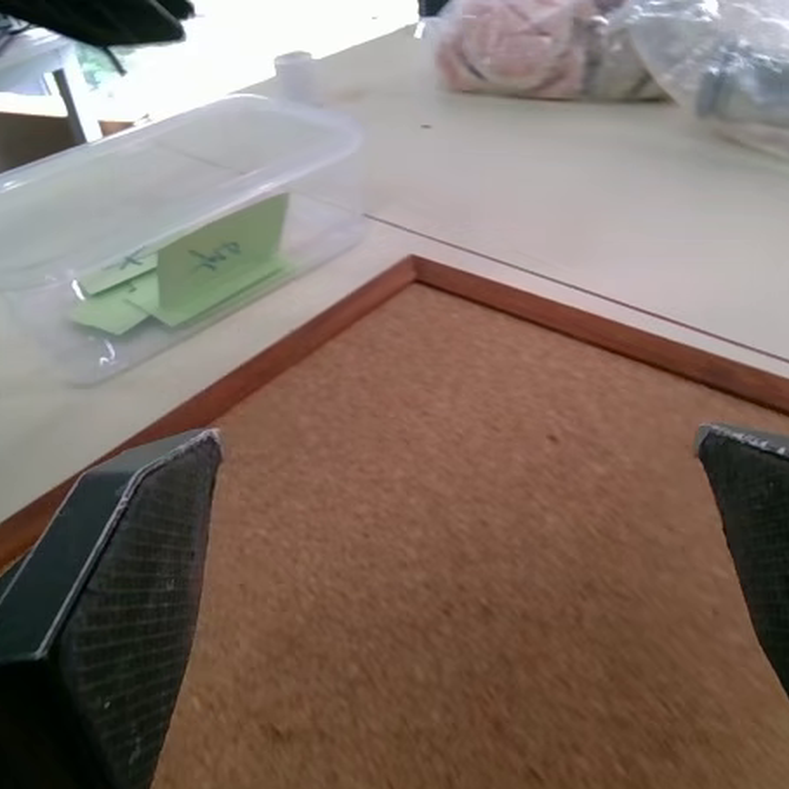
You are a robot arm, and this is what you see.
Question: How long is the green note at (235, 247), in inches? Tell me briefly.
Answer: 2.7 inches end to end.

